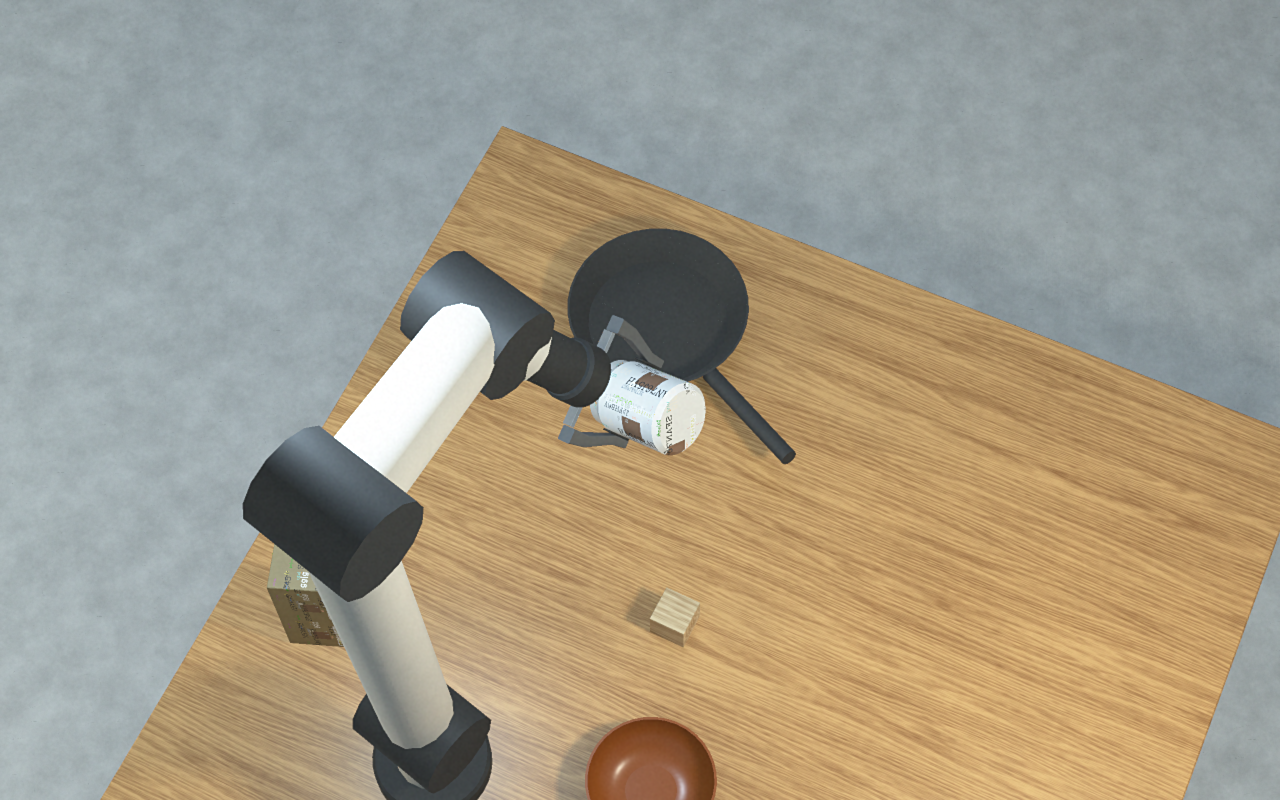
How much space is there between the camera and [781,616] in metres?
2.688

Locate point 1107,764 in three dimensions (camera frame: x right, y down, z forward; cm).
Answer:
(56.3, 43.9, 259.7)

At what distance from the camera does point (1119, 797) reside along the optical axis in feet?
8.457

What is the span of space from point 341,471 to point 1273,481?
139.9 centimetres

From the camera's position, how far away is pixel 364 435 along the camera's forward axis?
1942 mm

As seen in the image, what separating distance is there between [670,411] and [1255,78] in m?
1.983

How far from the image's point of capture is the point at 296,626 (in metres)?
2.622

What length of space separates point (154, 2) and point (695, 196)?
43.17 inches

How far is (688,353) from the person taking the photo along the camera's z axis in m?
2.855

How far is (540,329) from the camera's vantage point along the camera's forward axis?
86.68 inches

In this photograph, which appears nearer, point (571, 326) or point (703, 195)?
point (571, 326)

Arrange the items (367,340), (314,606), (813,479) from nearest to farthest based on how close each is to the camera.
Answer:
(314,606) < (813,479) < (367,340)

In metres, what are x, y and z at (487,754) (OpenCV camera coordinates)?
(-0.182, 0.423, 2.573)

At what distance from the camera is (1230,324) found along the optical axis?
145.46 inches

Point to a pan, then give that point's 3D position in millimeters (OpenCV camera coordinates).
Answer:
(671, 310), at (42, -120, 2885)

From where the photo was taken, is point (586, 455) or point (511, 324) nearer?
point (511, 324)

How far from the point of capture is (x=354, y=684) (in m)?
2.651

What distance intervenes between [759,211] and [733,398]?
1.095 meters
